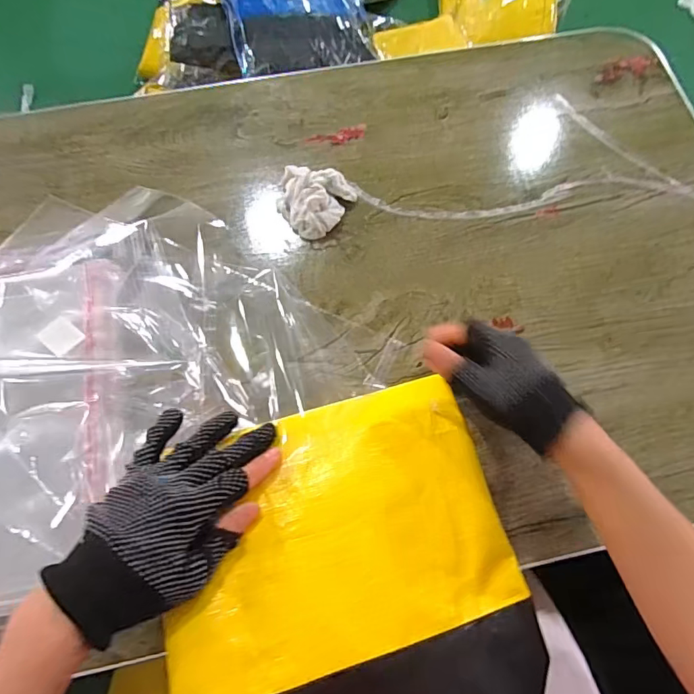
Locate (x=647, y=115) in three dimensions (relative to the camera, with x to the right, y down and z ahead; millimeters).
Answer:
(361, -278, 589)

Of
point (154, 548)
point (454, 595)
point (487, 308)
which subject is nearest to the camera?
point (154, 548)

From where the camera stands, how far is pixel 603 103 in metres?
0.595

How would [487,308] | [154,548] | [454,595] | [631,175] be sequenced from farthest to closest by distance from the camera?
1. [631,175]
2. [487,308]
3. [454,595]
4. [154,548]

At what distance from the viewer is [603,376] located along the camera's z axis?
0.473 meters

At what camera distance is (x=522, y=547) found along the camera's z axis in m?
0.414

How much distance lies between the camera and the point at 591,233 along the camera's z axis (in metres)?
0.529

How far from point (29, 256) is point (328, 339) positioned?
324 millimetres

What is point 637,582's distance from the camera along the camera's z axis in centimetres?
33.2

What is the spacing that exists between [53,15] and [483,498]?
5.495ft

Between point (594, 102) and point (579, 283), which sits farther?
point (594, 102)

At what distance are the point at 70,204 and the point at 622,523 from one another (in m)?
0.601

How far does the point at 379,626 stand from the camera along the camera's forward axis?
31.1 centimetres

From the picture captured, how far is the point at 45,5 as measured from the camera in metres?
1.350

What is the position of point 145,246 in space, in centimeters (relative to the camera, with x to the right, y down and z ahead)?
(-20.6, -10.2, 51.3)

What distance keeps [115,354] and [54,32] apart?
1.377m

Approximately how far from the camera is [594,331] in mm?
490

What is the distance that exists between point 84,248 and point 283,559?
383 mm

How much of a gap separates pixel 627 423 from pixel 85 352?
52.0cm

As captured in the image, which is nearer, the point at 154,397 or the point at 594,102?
the point at 154,397

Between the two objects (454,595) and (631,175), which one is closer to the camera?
(454,595)

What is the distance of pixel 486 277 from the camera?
51.2cm

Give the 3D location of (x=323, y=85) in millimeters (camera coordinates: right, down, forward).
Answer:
(-29, -316, 606)
